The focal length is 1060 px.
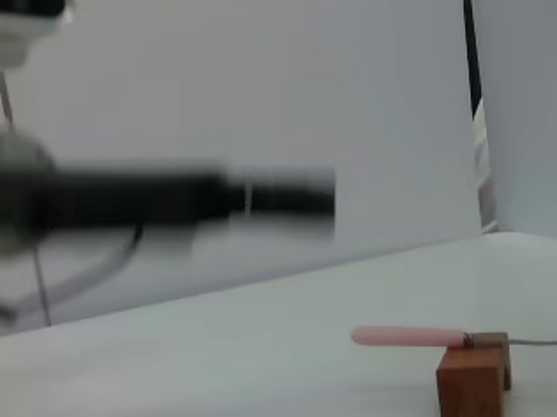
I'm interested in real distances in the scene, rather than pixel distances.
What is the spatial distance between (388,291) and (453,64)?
25.0 centimetres

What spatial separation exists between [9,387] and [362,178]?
0.38m

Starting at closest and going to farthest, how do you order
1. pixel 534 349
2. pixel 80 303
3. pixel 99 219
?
pixel 99 219, pixel 534 349, pixel 80 303

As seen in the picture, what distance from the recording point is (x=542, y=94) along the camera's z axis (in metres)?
0.90

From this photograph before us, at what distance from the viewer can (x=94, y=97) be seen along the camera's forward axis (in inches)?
33.08

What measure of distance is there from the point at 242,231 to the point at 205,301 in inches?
2.89

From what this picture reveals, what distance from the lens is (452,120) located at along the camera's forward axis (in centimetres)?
95.6

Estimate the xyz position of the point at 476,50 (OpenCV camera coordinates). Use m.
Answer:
(0.178, -0.143, 0.962)

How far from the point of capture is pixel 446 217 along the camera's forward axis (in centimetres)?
96.5

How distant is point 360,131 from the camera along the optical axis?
92.4 centimetres

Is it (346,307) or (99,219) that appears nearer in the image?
(99,219)

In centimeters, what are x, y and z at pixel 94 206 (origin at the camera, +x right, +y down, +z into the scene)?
(-7.2, 0.0, 42.8)

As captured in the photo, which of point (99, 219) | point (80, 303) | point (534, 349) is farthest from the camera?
point (80, 303)

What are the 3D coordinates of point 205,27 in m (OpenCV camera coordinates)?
(-0.057, -0.143, 0.866)

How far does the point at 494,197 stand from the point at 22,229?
0.63 metres

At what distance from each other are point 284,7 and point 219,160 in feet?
0.45

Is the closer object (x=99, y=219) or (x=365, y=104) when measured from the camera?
(x=99, y=219)

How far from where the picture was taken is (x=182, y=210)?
0.43m

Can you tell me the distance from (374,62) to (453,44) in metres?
0.08

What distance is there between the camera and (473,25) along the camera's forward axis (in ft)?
3.14

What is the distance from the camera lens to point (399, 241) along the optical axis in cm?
94.9

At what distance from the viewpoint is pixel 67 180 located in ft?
1.42

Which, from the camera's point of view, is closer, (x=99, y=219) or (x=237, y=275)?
(x=99, y=219)
